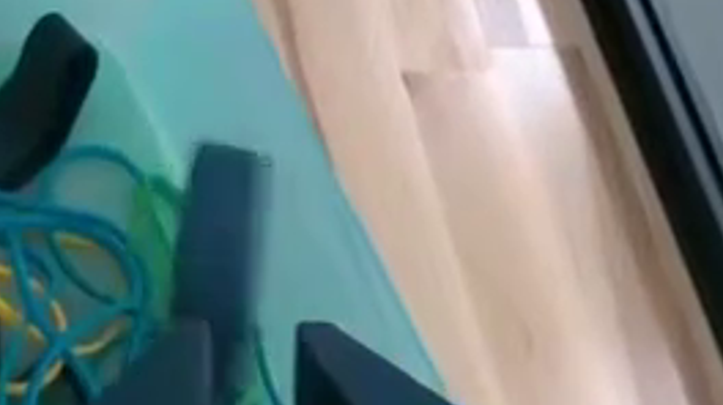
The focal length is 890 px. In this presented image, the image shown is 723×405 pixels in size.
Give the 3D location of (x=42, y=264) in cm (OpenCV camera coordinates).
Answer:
(-8.9, 1.7, 23.7)

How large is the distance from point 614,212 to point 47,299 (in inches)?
8.47

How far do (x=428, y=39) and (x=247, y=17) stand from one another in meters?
0.08

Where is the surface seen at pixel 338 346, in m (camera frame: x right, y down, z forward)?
(-0.003, 0.016, 0.099)

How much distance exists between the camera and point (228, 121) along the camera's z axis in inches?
11.33

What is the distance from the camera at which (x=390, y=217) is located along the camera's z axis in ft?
1.00

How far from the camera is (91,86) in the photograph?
26.8 cm

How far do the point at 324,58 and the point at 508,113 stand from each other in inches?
2.93

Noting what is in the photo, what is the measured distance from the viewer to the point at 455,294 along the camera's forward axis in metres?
0.30

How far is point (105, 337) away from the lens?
0.774ft

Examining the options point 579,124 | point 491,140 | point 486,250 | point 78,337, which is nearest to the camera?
point 78,337

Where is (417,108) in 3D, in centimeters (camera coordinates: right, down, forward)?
(1.8, -3.4, 32.9)

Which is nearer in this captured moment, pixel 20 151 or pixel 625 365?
pixel 20 151

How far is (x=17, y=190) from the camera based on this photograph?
0.24 meters

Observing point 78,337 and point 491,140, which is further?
point 491,140

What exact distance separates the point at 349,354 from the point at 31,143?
172 millimetres

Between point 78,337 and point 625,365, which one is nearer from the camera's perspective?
point 78,337

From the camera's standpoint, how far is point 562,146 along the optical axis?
0.35 m

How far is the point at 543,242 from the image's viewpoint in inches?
13.04

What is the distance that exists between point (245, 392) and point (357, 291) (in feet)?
0.17

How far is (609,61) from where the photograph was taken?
38.2 centimetres

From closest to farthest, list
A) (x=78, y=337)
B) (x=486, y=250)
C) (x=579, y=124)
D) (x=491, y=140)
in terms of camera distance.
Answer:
(x=78, y=337) < (x=486, y=250) < (x=491, y=140) < (x=579, y=124)

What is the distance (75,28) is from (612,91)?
0.704 ft
